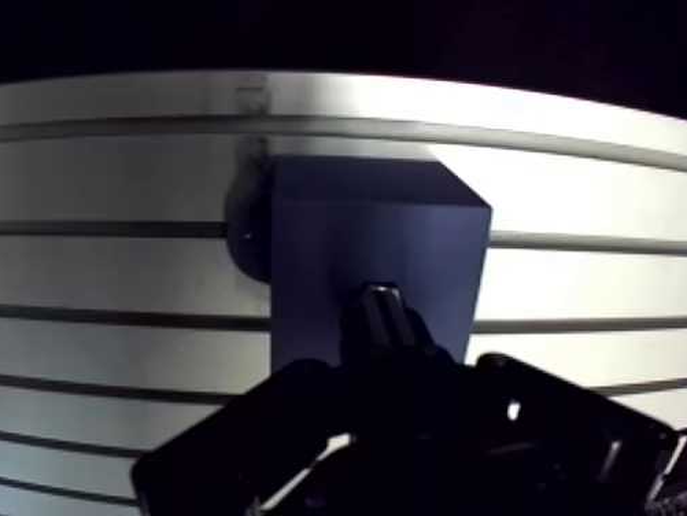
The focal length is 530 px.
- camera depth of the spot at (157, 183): 22.9 cm
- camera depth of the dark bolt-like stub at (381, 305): 16.9 cm
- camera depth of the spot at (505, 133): 24.0 cm
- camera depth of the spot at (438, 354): 13.9 cm
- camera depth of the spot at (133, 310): 25.3 cm
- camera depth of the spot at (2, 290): 24.2 cm
